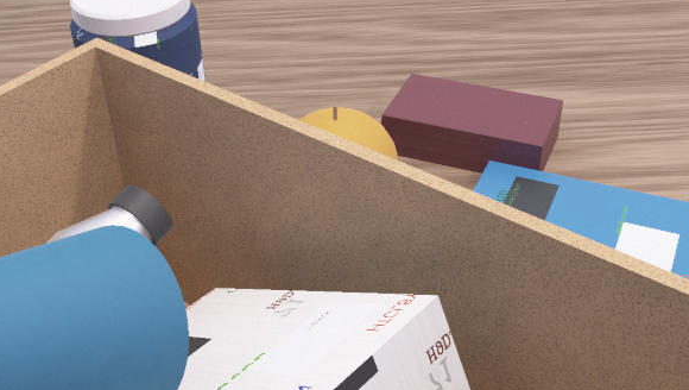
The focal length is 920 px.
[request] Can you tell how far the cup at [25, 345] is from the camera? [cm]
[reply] 28.8
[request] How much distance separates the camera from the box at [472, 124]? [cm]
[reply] 67.1
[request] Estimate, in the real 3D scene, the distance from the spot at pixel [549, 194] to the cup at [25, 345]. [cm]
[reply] 42.5
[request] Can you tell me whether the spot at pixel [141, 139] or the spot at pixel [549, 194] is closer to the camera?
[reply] spot at pixel [141, 139]
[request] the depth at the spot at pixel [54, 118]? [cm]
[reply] 48.5
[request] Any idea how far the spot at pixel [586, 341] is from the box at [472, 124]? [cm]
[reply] 31.9
